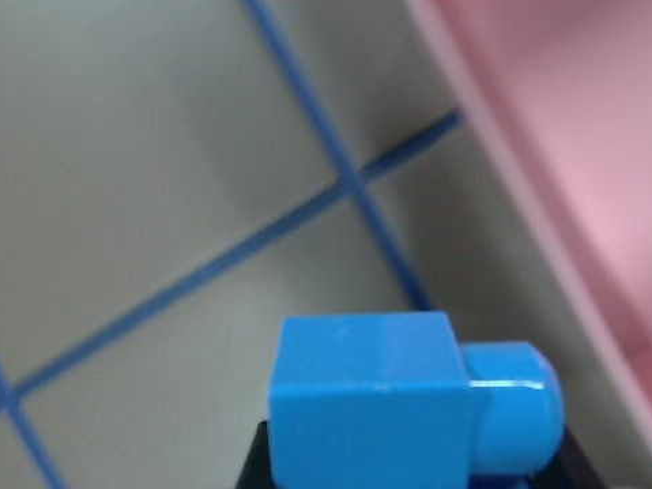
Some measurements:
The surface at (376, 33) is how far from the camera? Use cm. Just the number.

34.8

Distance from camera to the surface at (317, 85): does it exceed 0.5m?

No

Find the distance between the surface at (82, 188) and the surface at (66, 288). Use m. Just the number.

0.060

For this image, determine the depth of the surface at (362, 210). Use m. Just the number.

0.357

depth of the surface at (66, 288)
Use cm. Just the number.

38.5

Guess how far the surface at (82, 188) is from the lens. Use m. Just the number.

0.379

